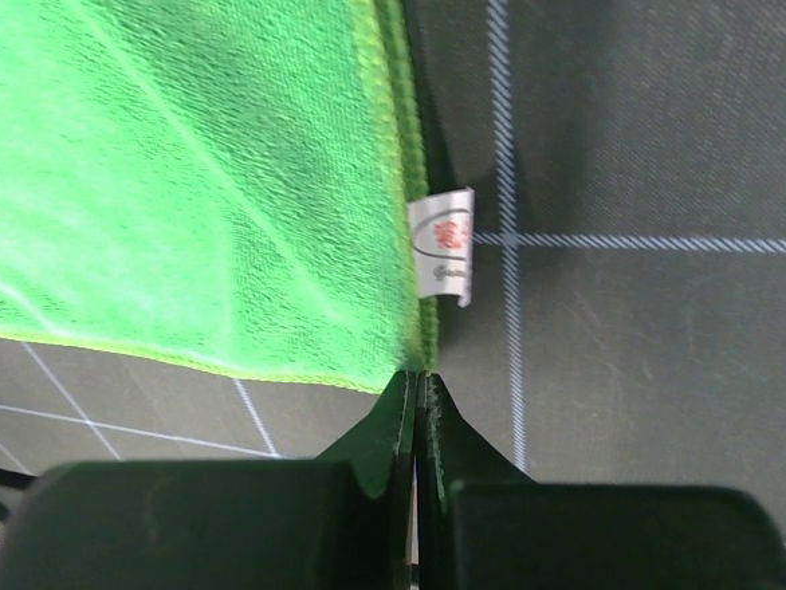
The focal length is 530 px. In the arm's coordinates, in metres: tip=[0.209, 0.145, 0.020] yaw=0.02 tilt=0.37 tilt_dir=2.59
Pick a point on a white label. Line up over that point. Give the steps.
White label: pixel (440, 217)
Spot straight below the gripper: (428, 359)
Gap right in the picture ≈ 0.005 m
Gap up in the picture ≈ 0.052 m
Picture right, in the arm's axes = (cos(yaw), sin(yaw)) = (cos(0.02), sin(0.02)) = (1.000, 0.020)
Picture up, in the arm's axes = (-sin(yaw), cos(yaw)) = (-0.020, 1.000)
Move = gap right · picture right + gap up · picture up = 0.005 · (1.000, 0.020) + 0.052 · (-0.020, 1.000) = (0.004, 0.052) m
Target = tip + move = (0.209, 0.145) + (0.004, 0.052) = (0.213, 0.197) m
Length of the move = √(0.004² + 0.052²) = 0.052 m
Lined up to begin with (within 0.02 m)? 0.052 ≥ 0.02, so no
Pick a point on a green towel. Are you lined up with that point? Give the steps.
Green towel: pixel (211, 160)
Spot straight below the gripper: (428, 359)
Gap right in the picture ≈ -0.051 m
Gap up in the picture ≈ 0.059 m
Picture right, in the arm's axes = (cos(yaw), sin(yaw)) = (cos(0.02), sin(0.02)) = (1.000, 0.020)
Picture up, in the arm's axes = (-sin(yaw), cos(yaw)) = (-0.020, 1.000)
Move = gap right · picture right + gap up · picture up = -0.051 · (1.000, 0.020) + 0.059 · (-0.020, 1.000) = (-0.052, 0.058) m
Target = tip + move = (0.209, 0.145) + (-0.052, 0.058) = (0.157, 0.203) m
Length of the move = √((-0.052)² + 0.058²) = 0.078 m
Lined up (within 0.02 m)? 0.078 ≥ 0.02, so no
